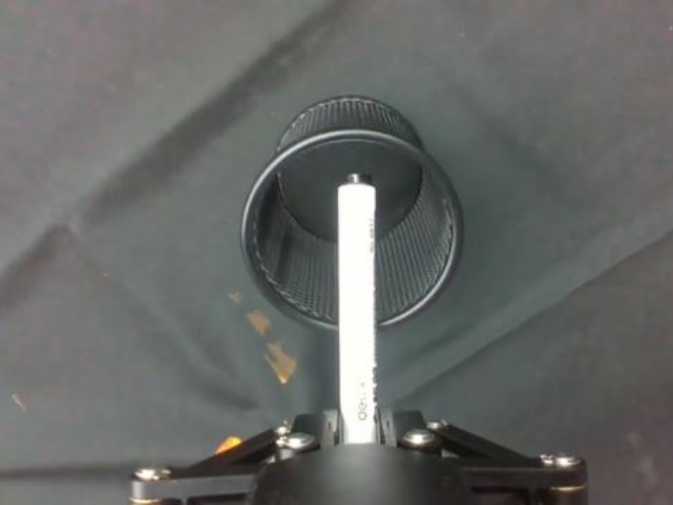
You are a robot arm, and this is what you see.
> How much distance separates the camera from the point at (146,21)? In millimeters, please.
About 312 millimeters.
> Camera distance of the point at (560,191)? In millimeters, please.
About 342 millimeters.
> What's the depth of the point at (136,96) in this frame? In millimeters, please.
About 325 millimeters.
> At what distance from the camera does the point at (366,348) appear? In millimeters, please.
About 161 millimeters.
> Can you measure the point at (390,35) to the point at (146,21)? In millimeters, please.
About 119 millimeters.
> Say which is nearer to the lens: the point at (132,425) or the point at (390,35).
The point at (390,35).
